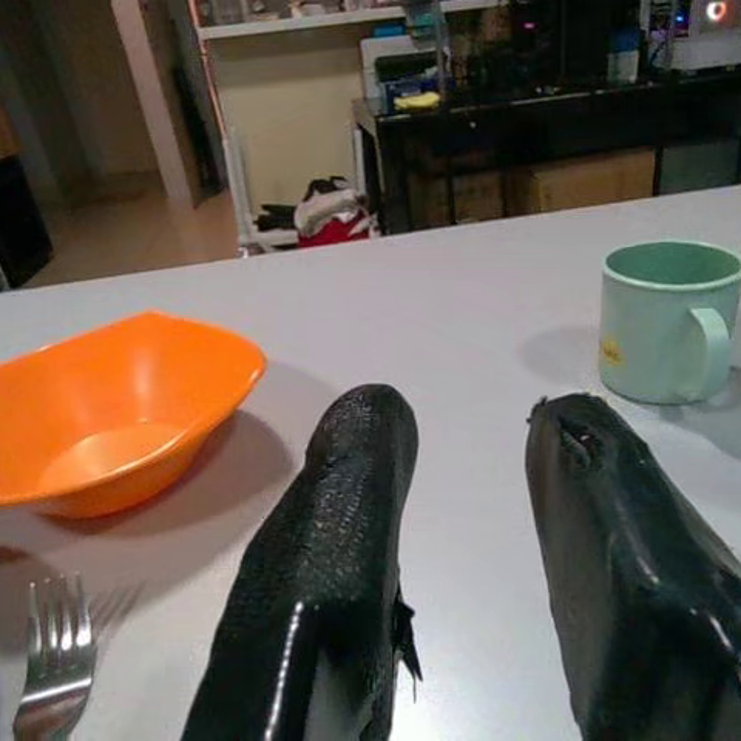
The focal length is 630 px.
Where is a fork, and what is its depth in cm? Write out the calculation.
Position in the image: (50, 672)
Edge pixels: (29, 655), (96, 664)
Apparent size = √((96 - 29)² + (664 - 655)²) = 68 px
Actual size ≈ 2.8 cm
Depth = focal length × actual size / apparent size = 630 × 2.8 / 68 = 25.9 cm
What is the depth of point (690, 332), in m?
0.339
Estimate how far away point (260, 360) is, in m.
0.345
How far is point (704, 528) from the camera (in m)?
0.065
